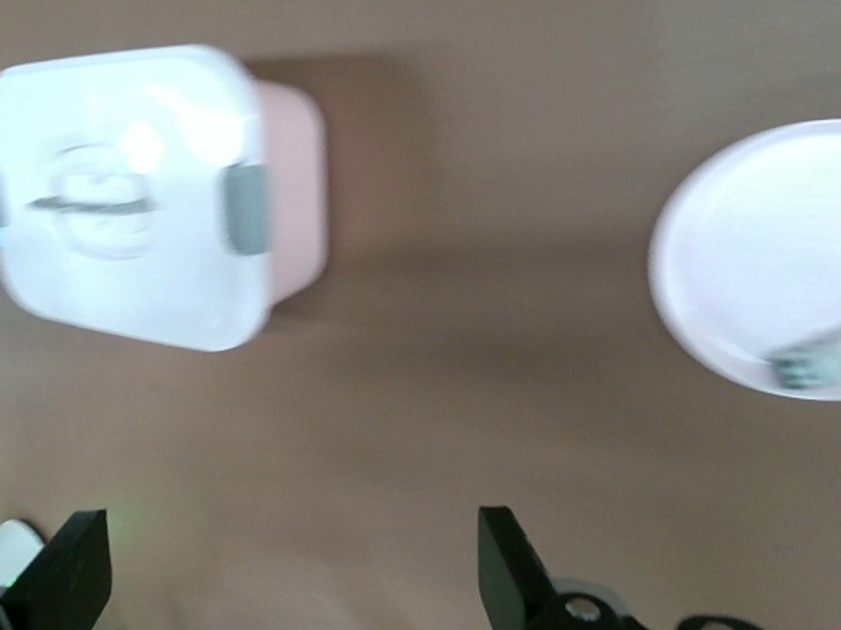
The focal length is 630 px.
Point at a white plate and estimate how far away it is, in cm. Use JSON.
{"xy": [750, 241], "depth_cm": 43.1}
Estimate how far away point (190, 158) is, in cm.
47.2
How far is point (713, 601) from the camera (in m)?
0.500
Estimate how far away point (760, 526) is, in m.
0.471
